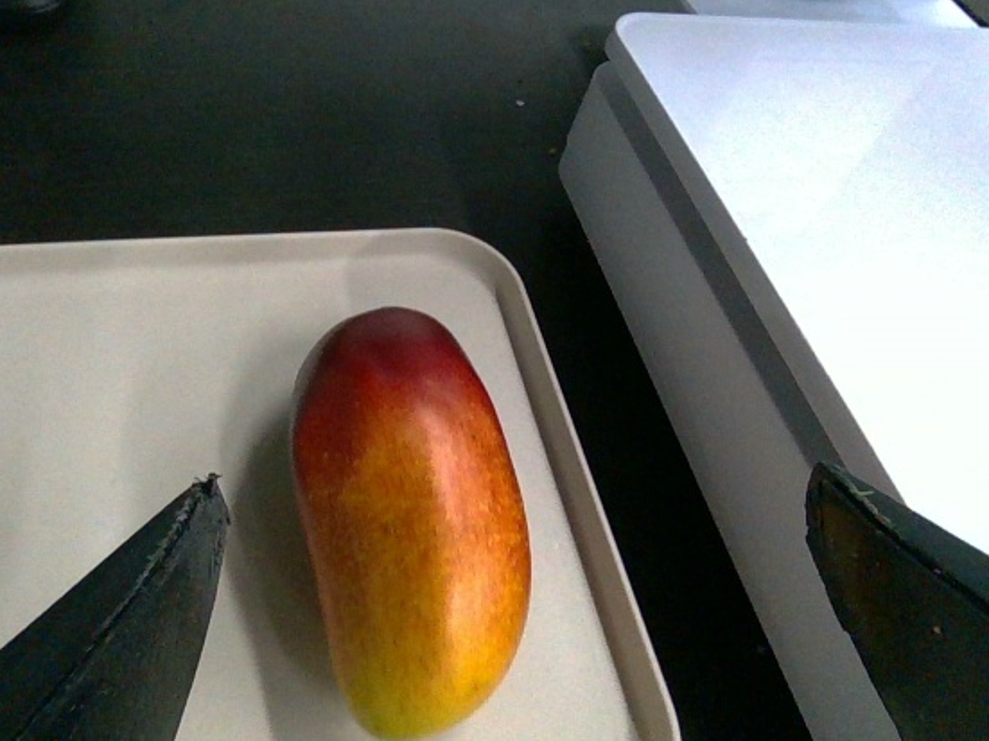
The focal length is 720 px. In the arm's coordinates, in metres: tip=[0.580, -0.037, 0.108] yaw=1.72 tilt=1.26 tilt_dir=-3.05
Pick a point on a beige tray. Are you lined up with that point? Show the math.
Beige tray: at (20, 384)
Spot straight below the gripper: (433, 667)
Gap right in the image ≈ -0.132 m
Gap up in the image ≈ 0.096 m
Image right, in the arm's axes = (cos(yaw), sin(yaw)) = (cos(1.72), sin(1.72)) = (-0.149, 0.989)
Image up, in the arm's axes = (-sin(yaw), cos(yaw)) = (-0.989, -0.149)
Move = gap right × image right + gap up × image up = -0.132 × (-0.149, 0.989) + 0.096 × (-0.989, -0.149) = (-0.075, -0.145) m
Target = tip + move = (0.580, -0.037) + (-0.075, -0.145) = (0.505, -0.182) m
Length of the move = √((-0.075)² + (-0.145)²) = 0.163 m
Lined up (within 0.02 m)? 0.163 ≥ 0.02, so no
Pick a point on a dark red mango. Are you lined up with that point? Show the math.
Dark red mango: at (410, 519)
Spot straight below the gripper: (433, 667)
Gap right in the image ≈ -0.007 m
Gap up in the image ≈ 0.028 m
Image right, in the arm's axes = (cos(yaw), sin(yaw)) = (cos(1.72), sin(1.72)) = (-0.149, 0.989)
Image up, in the arm's axes = (-sin(yaw), cos(yaw)) = (-0.989, -0.149)
Move = gap right × image right + gap up × image up = -0.007 × (-0.149, 0.989) + 0.028 × (-0.989, -0.149) = (-0.027, -0.011) m
Target = tip + move = (0.580, -0.037) + (-0.027, -0.011) = (0.553, -0.048) m
Length of the move = √((-0.027)² + (-0.011)²) = 0.029 m
Lined up (within 0.02 m)? 0.029 ≥ 0.02, so no
